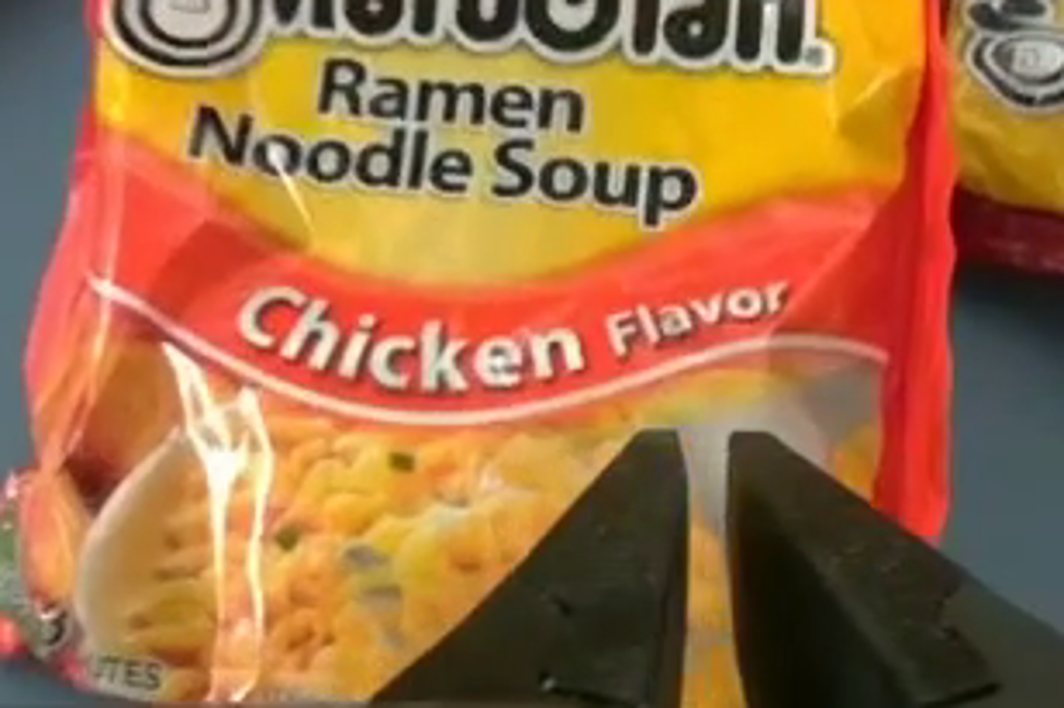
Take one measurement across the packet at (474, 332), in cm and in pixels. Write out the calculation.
Actual span ≈ 12.6 cm
Edge pixels: (38, 298), (944, 370)
Apparent span = √((944 - 38)² + (370 - 298)²) = 909 px
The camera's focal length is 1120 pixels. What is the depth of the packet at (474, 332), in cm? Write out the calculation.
Depth = focal length × actual span / apparent span = 1120 × 12.6 / 909 = 15.5 cm
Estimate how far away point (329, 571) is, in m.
0.14
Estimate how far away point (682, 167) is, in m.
0.15
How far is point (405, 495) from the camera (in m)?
0.14
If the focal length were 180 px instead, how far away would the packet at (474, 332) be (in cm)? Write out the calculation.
Depth = focal length × actual span / apparent span = 180 × 12.6 / 909 = 2.5 cm
